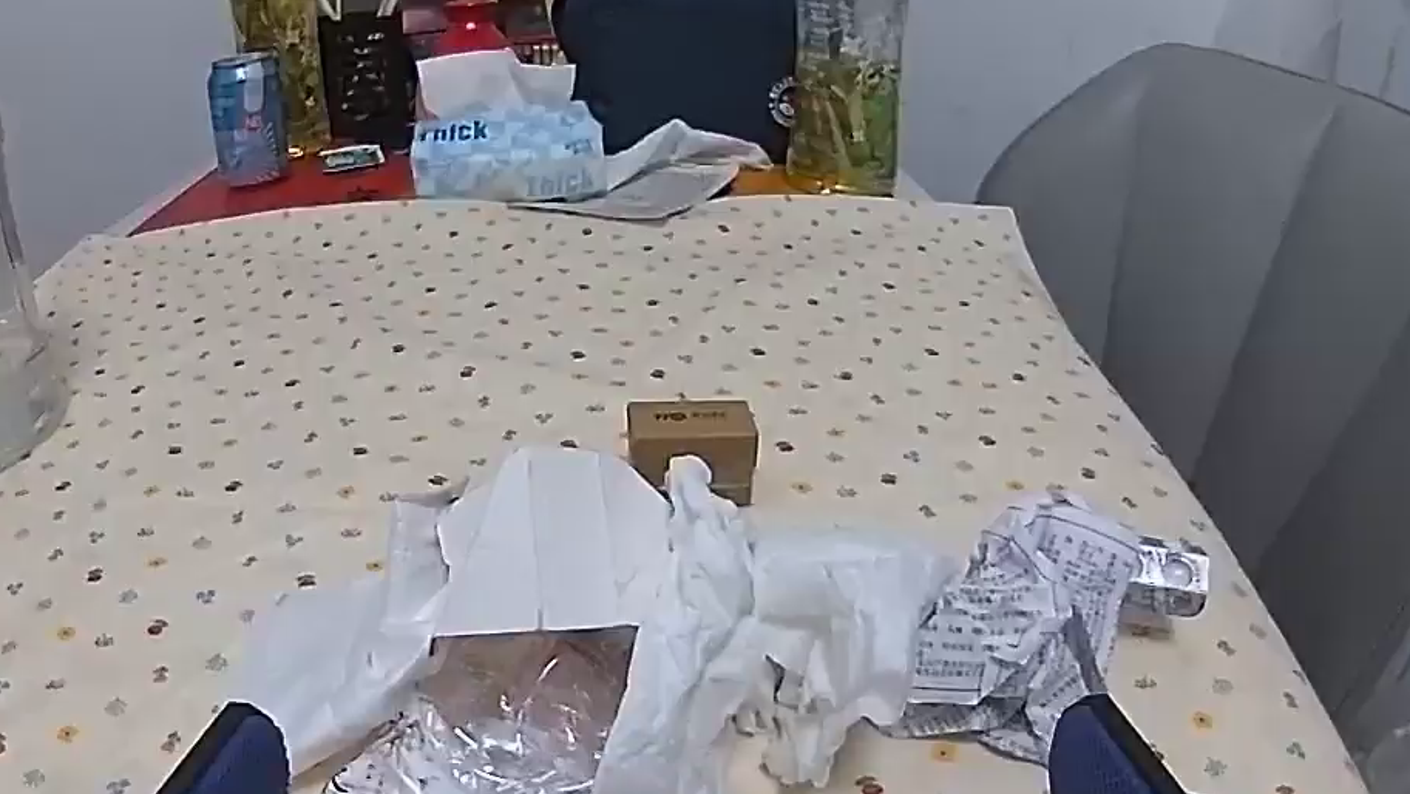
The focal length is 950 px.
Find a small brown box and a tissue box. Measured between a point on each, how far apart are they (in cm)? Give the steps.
Small brown box: at (718, 433), depth: about 34.1 cm
Tissue box: at (547, 153), depth: about 64.1 cm
Gap across the image: about 22.2 cm
Depth gap = 64.1 - 34.1 = 30.0 cm
Distance = sqrt(gap across the image^2 + depth gap^2) = sqrt(22.2^2 + 30.0^2) = 37.3 cm
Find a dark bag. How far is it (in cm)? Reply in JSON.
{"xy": [675, 28], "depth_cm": 70.9}
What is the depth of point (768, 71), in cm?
72.3
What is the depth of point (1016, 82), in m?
1.058
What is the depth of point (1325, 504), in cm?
53.5
